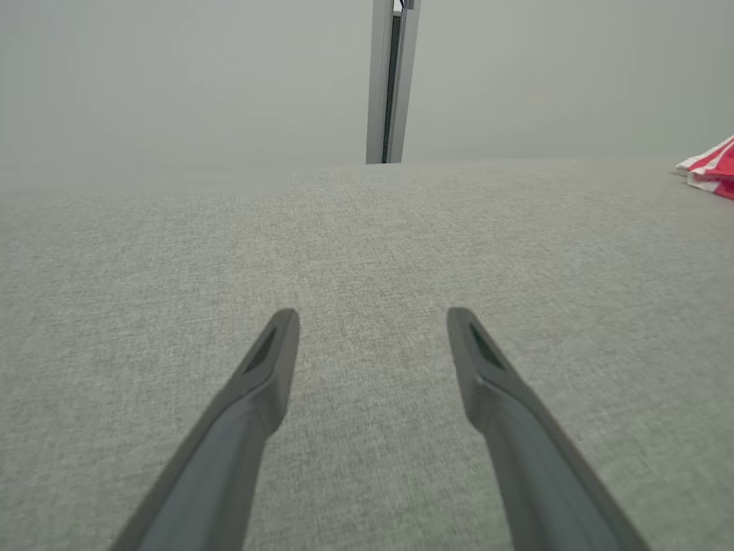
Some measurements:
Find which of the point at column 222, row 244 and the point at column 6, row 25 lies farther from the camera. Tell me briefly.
It would be the point at column 6, row 25.
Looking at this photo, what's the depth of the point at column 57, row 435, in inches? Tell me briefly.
Depth: 4.5 inches.
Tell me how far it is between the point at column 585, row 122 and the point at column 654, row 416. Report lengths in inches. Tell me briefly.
29.3 inches
